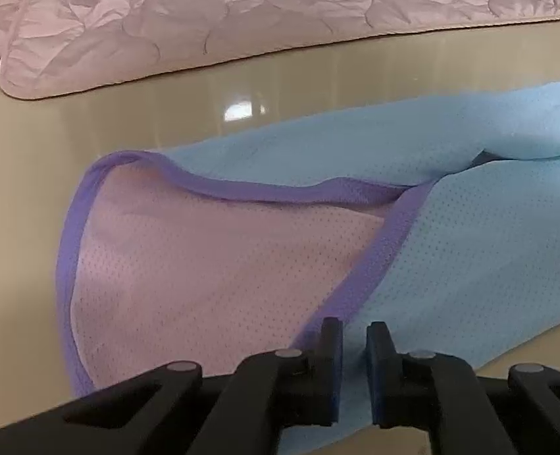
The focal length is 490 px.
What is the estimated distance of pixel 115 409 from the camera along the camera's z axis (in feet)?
0.260

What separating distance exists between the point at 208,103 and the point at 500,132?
16.2cm

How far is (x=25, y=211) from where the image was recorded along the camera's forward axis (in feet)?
0.740

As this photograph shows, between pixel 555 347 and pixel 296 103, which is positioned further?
pixel 296 103

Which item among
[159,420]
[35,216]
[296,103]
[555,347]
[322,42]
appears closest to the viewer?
[159,420]

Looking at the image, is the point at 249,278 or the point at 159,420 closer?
the point at 159,420

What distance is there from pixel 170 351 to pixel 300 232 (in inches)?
2.82

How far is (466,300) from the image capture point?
0.173m

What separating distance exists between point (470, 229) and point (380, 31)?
0.194 m

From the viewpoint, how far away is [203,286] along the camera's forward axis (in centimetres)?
18.7

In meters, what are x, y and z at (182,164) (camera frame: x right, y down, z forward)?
(-0.047, -0.029, 0.231)

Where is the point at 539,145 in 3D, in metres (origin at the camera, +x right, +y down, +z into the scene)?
(0.127, -0.041, 0.217)

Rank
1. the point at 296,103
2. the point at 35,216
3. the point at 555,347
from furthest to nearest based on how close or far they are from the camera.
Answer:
the point at 296,103
the point at 35,216
the point at 555,347

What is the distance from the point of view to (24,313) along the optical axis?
0.611ft

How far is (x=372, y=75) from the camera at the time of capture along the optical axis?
0.969ft

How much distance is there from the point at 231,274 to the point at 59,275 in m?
0.075

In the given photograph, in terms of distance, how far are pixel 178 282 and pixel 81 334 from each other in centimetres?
4.4

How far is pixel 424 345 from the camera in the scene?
0.158m

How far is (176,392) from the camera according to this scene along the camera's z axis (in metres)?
0.083

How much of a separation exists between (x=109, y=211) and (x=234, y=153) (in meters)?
0.065

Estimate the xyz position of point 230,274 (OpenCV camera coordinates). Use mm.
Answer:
(-19, 18, 191)

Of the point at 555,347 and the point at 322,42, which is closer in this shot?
the point at 555,347

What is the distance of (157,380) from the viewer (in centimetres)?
8.7
